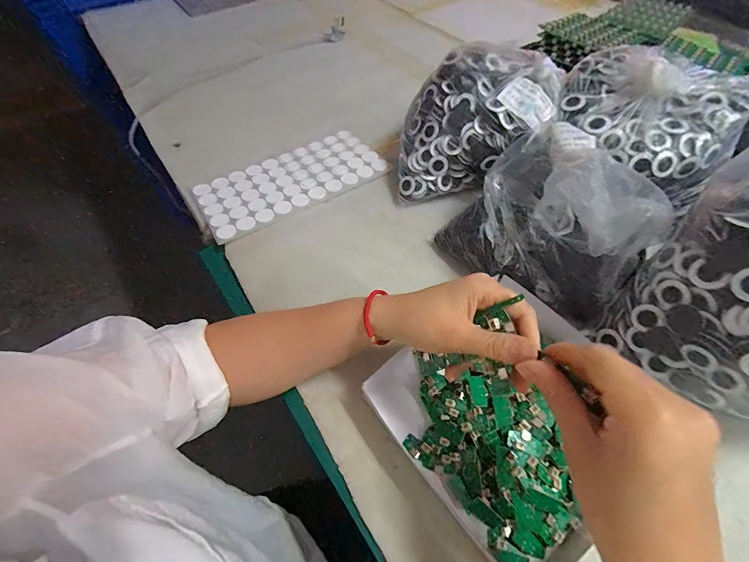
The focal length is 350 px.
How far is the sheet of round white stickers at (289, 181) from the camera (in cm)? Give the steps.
Edge pixels: (201, 218), (369, 146)
Real size ≈ 29.3 cm
Apparent size = √((369 − 201)² + (218 − 146)²) = 183 px
Depth = focal length × real size ÷ apparent size = 350 × 29.3 ÷ 183 = 56.0 cm
